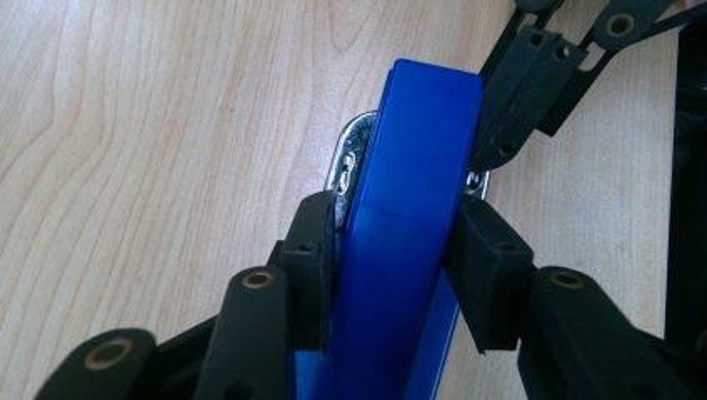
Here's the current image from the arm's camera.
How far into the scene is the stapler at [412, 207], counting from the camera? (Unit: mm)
82 mm
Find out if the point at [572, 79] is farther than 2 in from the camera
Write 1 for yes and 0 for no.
1
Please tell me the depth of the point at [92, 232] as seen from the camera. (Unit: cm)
14.3 cm
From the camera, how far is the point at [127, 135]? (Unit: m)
0.151 m
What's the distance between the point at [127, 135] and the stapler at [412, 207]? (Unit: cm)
13.1 cm
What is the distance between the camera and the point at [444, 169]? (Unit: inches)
3.2 in
